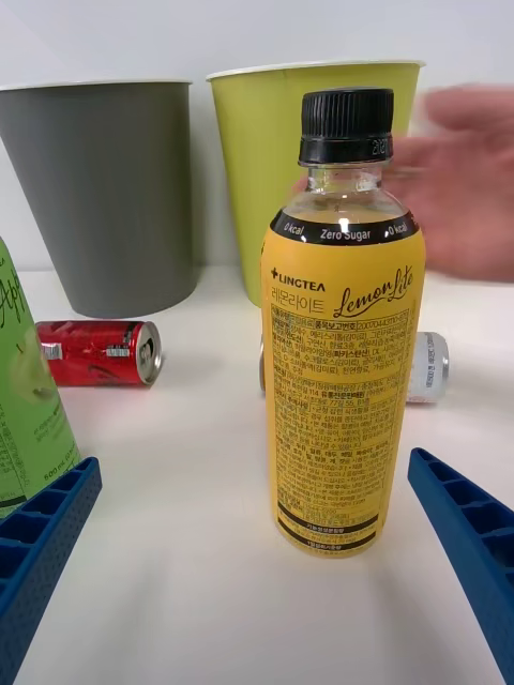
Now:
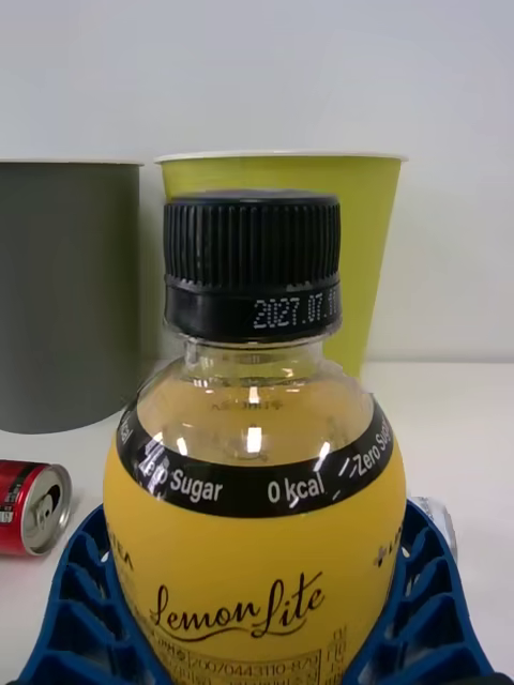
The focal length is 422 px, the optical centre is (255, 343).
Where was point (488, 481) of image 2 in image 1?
[484, 338]
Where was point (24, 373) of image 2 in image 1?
[108, 267]
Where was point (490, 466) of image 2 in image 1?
[488, 329]
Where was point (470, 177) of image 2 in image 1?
[488, 79]
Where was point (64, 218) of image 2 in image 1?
[137, 132]
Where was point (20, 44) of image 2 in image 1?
out of view
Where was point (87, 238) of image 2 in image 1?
[154, 149]
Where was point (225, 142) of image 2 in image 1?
[261, 58]
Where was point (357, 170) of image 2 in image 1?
[380, 76]
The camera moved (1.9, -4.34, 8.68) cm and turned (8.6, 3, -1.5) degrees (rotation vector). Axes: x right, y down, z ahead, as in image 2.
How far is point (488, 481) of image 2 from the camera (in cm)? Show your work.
In image 1: (484, 338)
Lens distortion: small
With the camera's turn undone = (484, 338) rotated by (-8.6, -3, 1.5) degrees = (458, 407)
Shift in y = 407 - 481 = -74 px
Pixels from centre = 407 - 343 = 64 px
Depth = (focal length × move down - pixels from centre × move ahead) / shift = (422 × (-4.34) - 64 × 8.68) / (-74) = (-1831.48 - 555.52) / (-74) = -2387 / (-74) = 32.3 cm
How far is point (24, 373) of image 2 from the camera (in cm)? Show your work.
In image 1: (108, 267)
Lens distortion: small
With the camera's turn undone = (108, 267) rotated by (-8.6, -3, 1.5) degrees = (87, 326)
Shift in x = 87 - 24 = 63 px
Pixels from centre = 87 - 255 = -168 px
Depth = (focal length × move right - pixels from centre × move ahead) / shift = (422 × 1.9 - (-168) × 8.68) / 63 = (801.8 - (-1458.24)) / 63 = 2260.04 / 63 = 35.9 cm
